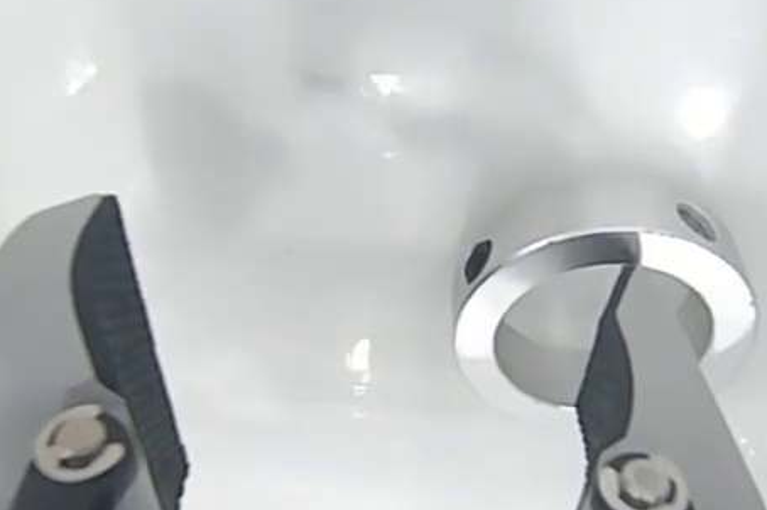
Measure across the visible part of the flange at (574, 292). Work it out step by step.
Actual size ~ 4.7 cm
Edges: (453, 332), (733, 242)
Apparent size = sqrt((733 - 453)**2 + (332 - 242)**2) = 294 px
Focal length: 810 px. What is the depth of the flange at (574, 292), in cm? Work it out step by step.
Depth = focal length * actual size / apparent size = 810 * 4.7 / 294 = 12.9 cm
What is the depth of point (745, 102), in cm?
12.0
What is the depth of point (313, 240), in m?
0.146
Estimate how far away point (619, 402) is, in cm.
10.5
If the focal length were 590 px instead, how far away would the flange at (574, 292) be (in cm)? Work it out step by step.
Depth = focal length * actual size / apparent size = 590 * 4.7 / 294 = 9.4 cm
